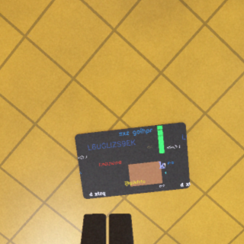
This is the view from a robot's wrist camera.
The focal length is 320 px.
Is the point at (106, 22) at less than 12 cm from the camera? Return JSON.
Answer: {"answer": false}
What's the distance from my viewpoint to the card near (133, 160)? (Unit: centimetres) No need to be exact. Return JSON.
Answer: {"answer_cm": 25}
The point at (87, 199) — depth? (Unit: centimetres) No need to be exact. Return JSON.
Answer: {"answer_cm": 26}
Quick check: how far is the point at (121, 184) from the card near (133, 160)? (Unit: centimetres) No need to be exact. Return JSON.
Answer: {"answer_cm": 2}
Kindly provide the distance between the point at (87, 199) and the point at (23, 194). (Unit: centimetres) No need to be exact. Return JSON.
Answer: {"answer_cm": 5}
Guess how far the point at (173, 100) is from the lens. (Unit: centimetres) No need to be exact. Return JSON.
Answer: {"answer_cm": 25}
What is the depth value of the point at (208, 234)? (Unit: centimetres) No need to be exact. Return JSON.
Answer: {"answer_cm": 27}
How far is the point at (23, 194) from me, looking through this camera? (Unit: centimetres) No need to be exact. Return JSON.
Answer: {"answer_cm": 26}
